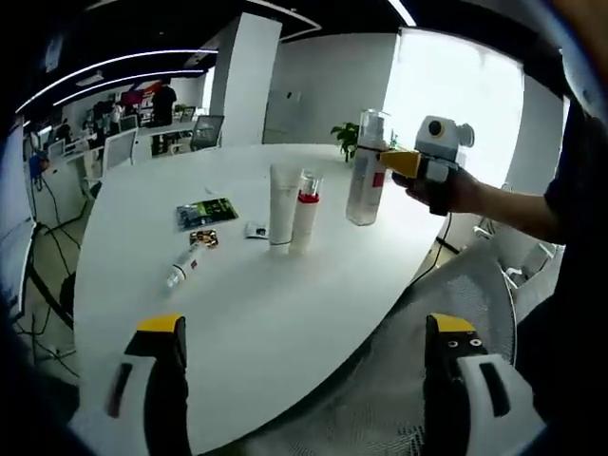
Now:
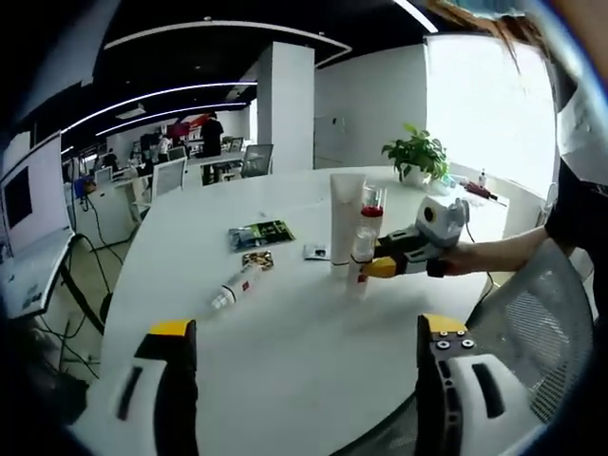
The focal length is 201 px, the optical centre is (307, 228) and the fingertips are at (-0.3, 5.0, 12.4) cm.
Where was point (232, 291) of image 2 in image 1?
[182, 269]
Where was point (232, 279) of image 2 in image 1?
[181, 258]
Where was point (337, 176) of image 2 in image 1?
[277, 165]
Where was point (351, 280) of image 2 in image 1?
[289, 258]
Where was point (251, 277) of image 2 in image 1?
[198, 256]
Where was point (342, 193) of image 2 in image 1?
[281, 181]
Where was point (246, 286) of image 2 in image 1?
[194, 264]
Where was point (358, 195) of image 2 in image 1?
[296, 183]
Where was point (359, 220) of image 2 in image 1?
[296, 206]
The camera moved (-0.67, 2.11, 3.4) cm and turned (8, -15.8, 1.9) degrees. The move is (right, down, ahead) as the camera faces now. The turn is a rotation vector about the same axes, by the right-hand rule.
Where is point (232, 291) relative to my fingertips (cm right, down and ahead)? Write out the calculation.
Match in image 1: (182, 269)
Lens distortion: too large to triangulate
Depth ≈ 28.7 cm
Right of the camera ≈ -11.8 cm
Down from the camera ≈ 9.9 cm
From the fingertips = (right, down, depth) - fingertips = (-11.8, 9.9, 28.7) - (-0.3, 5.0, 12.4) = (-11.5, 4.9, 16.3) cm
If I closed now, would that point be between the fingertips? no
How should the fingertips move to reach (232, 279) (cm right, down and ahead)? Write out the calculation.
Match in image 1: (181, 258)
Lens distortion: too large to triangulate
Depth ≈ 30.7 cm
Right of the camera ≈ -12.4 cm
Down from the camera ≈ 8.5 cm
From the fingertips = (right, down, depth) - fingertips = (-12.4, 8.5, 30.7) - (-0.3, 5.0, 12.4) = (-12.1, 3.5, 18.3) cm
If I closed now, would that point be between the fingertips? no
